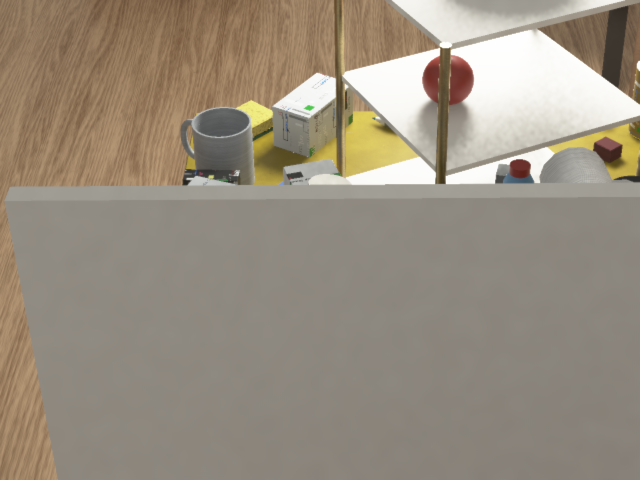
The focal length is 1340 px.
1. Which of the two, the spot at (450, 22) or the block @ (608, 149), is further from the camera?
the block @ (608, 149)
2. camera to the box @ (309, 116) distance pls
2.06 m
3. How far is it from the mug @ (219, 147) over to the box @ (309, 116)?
0.17 m
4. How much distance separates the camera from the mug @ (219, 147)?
1.96 m
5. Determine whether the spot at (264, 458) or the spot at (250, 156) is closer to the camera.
the spot at (264, 458)
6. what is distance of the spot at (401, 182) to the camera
2.02 m
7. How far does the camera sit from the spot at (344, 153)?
2.00 m
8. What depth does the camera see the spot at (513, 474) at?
1.22 m
